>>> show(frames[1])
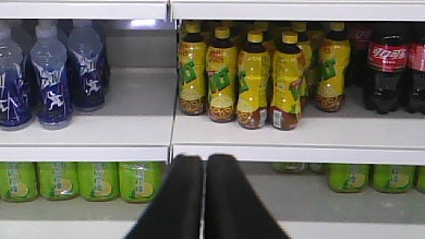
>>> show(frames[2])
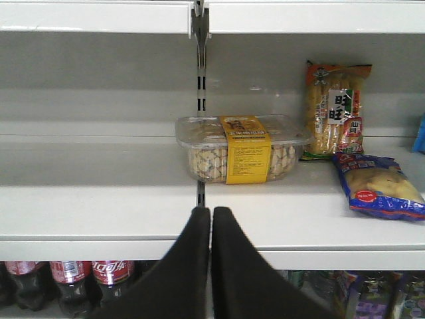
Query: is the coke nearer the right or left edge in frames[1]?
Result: right
